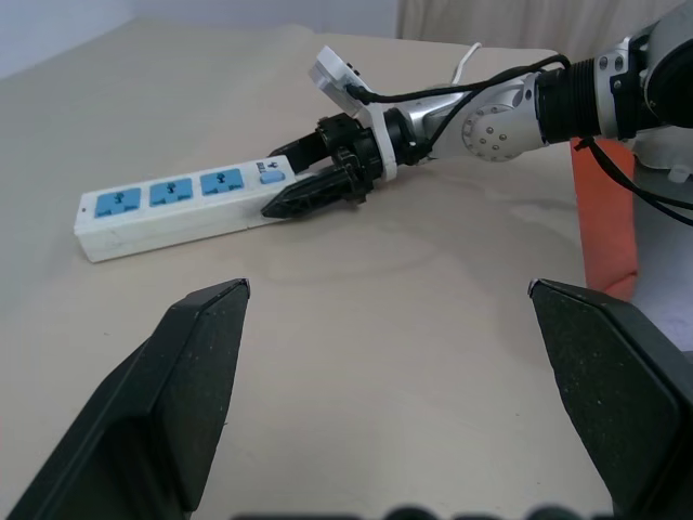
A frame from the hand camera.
Who's closer to the camera, the spot at pixel x=497, y=243 or the spot at pixel x=308, y=30?
(A) the spot at pixel x=308, y=30
(B) the spot at pixel x=497, y=243
=> B
Who's closer to the camera, the spot at pixel x=401, y=467 or the spot at pixel x=452, y=150?
(A) the spot at pixel x=401, y=467
(B) the spot at pixel x=452, y=150
=> A
Let me know the depth of the spot at pixel x=166, y=269.
(A) 0.191 metres
(B) 0.350 metres
=> B
So how far away from us is the spot at pixel x=266, y=207 in this picture?
(A) 0.537 metres
(B) 0.356 metres
=> B
Between the spot at pixel x=214, y=247 and the spot at pixel x=166, y=269, what's the distance?
(A) 0.043 metres
(B) 0.117 metres
(C) 0.193 metres
(D) 0.071 metres
=> A
Tell me the distance between the camera and the spot at pixel x=214, y=247.
(A) 0.116 metres
(B) 0.367 metres
(C) 0.065 metres
(D) 0.206 metres
=> B
Next, the distance between the spot at pixel x=308, y=30 and the spot at pixel x=266, y=207.
(A) 1.645 metres
(B) 0.590 metres
(C) 0.353 metres
(D) 0.985 metres
=> B
